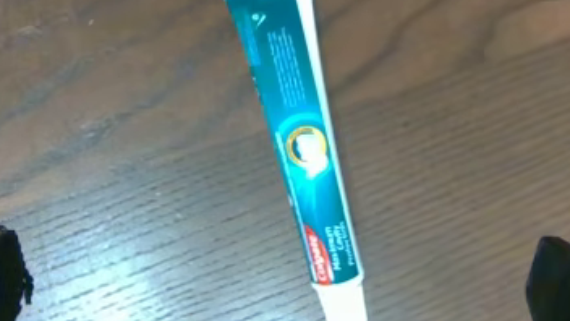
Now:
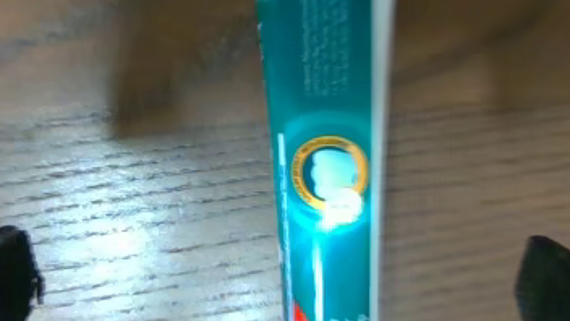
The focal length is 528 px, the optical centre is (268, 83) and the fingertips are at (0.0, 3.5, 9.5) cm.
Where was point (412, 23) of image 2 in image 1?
[332, 61]
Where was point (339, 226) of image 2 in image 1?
[317, 174]
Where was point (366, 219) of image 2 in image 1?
[331, 167]
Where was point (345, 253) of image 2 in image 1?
[324, 188]
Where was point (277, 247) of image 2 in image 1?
[286, 199]
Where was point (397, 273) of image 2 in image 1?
[360, 203]
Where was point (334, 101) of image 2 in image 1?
[301, 108]
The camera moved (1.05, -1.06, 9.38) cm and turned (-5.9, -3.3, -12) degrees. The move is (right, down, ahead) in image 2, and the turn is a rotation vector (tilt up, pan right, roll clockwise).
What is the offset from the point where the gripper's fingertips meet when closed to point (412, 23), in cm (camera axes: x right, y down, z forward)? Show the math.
In image 1: (332, 61)
Lens distortion: small
With the camera's turn undone = (332, 61) rotated by (5.9, 3.3, 12) degrees = (373, 23)
Disparity in x = 373 − 412 = -39 px
Pixels from centre = 373 − 268 = 105 px
Depth = (focal length × move right − pixels from centre × move ahead) / disparity = (528 × 1.05 − 105 × 9.38) / (-39) = (554.4 − 984.9) / (-39) = -430.5 / (-39) = 11.0 cm
Right of the camera = (x − centre x) × depth / focal length = (412 − 268) × 11.0 / 528 = 3.0 cm
Down from the camera = (y − centre y) × depth / focal length = (23 − 83) × 11.0 / 528 = -1.2 cm
Offset = (right, down, depth) − fingertips = (3.0, -1.2, 11.0) − (0.0, 3.5, 9.5) = (3.0, -4.7, 1.5) cm
Between the fingers? no
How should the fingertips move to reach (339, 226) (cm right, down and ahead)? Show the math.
In image 1: (317, 174)
Lens distortion: small
With the camera's turn undone = (317, 174) rotated by (5.9, 3.3, 12) degrees = (333, 131)
Disparity in y = 131 − 226 = -95 px
Pixels from centre = 131 − 83 = 48 px
Depth = (focal length × move down − pixels from centre × move ahead) / disparity = (528 × (-1.06) − 48 × 9.38) / (-95) = (-559.68 − 450.24) / (-95) = -1009.92 / (-95) = 10.6 cm
Right of the camera = (x − centre x) × depth / focal length = (339 − 268) × 10.6 / 528 = 1.4 cm
Down from the camera = (y − centre y) × depth / focal length = (226 − 83) × 10.6 / 528 = 2.9 cm
Offset = (right, down, depth) − fingertips = (1.4, 2.9, 10.6) − (0.0, 3.5, 9.5) = (1.4, -0.6, 1.1) cm
Between the fingers? maybe
